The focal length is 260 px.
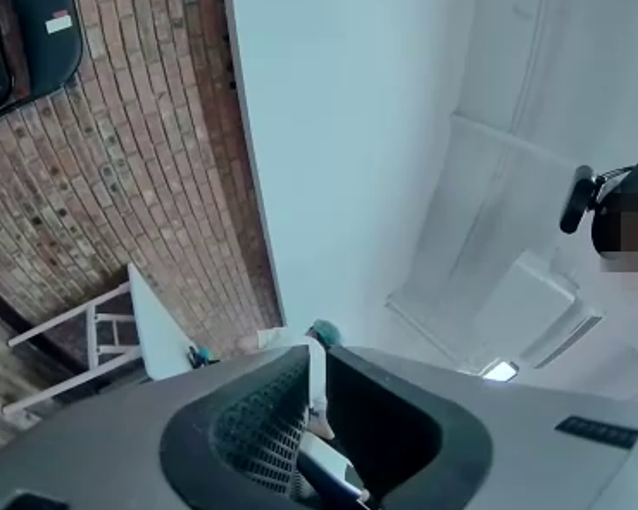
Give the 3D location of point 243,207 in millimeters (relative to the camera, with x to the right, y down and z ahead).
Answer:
(-376, -233, 1256)

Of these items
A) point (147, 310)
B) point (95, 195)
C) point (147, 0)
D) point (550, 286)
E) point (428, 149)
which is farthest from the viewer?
point (428, 149)

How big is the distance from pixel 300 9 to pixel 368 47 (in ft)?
1.283

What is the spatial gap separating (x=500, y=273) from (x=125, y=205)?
102.39 inches

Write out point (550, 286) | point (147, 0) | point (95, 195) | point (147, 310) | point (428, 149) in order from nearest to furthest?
point (147, 0) → point (95, 195) → point (147, 310) → point (550, 286) → point (428, 149)

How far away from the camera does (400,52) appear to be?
1.051m

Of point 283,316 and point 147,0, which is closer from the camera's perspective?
point 147,0

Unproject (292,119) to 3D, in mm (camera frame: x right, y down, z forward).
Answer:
(-110, -550, 966)

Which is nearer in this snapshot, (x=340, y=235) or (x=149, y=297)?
(x=149, y=297)

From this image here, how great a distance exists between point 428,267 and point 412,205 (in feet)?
2.918

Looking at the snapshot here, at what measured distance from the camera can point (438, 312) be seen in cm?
278.4

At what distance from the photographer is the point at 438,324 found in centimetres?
271.2

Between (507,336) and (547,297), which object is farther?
(507,336)

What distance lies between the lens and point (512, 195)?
1.607 m

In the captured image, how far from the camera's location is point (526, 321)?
1608mm

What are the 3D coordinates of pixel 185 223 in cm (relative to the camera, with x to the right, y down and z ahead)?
(-61.0, -13.4, 110.5)

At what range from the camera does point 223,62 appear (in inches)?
30.63

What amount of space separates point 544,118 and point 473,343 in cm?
204.8

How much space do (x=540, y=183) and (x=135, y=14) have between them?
7.542ft

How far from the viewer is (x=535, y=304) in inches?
58.99

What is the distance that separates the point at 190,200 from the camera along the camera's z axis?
1054 millimetres

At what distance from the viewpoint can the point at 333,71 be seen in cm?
92.4

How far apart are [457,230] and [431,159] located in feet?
2.341
